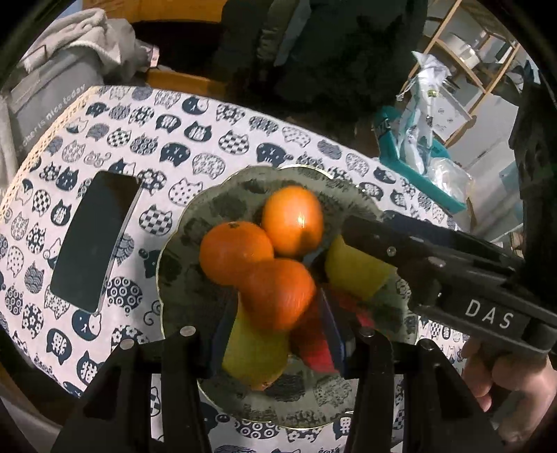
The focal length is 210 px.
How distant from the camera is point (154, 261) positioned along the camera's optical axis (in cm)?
18.9

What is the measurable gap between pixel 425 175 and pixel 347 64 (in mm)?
362

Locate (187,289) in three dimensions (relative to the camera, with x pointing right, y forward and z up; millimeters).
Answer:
(-81, 177, -49)

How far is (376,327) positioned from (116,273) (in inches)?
10.93

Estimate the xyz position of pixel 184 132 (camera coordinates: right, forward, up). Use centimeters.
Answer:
(-12.5, 24.4, 13.8)

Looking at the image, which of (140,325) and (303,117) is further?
(303,117)

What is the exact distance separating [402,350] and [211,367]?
73 millimetres

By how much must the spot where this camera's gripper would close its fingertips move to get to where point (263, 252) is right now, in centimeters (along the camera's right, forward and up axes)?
(-1.0, 3.5, 2.1)

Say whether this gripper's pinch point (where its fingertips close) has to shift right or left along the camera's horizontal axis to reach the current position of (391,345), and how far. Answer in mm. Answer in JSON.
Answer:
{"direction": "right", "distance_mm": 44}

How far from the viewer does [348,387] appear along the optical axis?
0.574 ft

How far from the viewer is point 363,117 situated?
50.7 cm

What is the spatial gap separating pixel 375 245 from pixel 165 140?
27.1 cm

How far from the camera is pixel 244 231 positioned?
0.17 meters

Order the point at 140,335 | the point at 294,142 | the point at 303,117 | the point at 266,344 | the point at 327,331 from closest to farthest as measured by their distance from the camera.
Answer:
the point at 327,331
the point at 266,344
the point at 140,335
the point at 294,142
the point at 303,117

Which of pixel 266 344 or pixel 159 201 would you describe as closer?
pixel 266 344

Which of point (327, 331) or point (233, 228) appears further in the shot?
point (233, 228)

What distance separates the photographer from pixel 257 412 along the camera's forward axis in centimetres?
13.9

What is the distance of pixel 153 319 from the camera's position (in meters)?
0.16

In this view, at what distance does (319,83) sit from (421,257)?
1.569 feet

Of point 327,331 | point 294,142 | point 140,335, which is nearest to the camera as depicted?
point 327,331

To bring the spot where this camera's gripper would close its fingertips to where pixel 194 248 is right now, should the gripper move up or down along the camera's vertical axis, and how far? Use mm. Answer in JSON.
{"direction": "up", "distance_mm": 21}

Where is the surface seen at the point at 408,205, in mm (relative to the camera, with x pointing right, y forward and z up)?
(210, 295, 48)

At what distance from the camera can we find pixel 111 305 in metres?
0.15

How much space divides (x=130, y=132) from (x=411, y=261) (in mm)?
333

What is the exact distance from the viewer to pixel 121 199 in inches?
7.44

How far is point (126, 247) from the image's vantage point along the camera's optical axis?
0.18 metres

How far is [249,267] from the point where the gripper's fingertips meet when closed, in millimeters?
36
